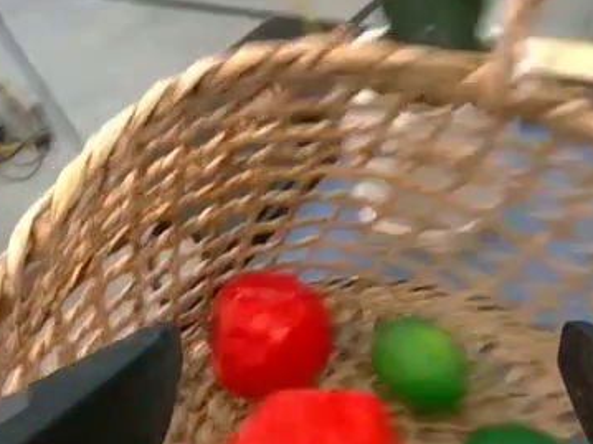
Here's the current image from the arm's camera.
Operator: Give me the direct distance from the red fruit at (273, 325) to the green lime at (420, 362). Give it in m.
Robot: 0.087
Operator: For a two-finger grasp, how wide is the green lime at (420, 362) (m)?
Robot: 0.054
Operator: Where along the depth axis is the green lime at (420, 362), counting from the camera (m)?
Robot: 0.307
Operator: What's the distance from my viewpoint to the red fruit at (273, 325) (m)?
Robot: 0.290
